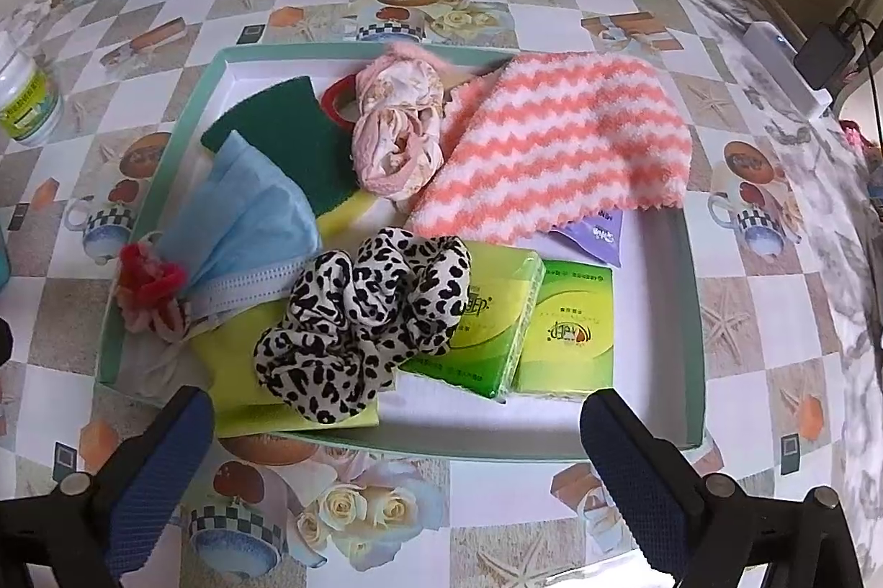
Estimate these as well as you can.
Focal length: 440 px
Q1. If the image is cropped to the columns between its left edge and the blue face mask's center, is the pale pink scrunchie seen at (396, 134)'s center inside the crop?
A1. no

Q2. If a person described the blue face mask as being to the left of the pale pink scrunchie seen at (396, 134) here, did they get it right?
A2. yes

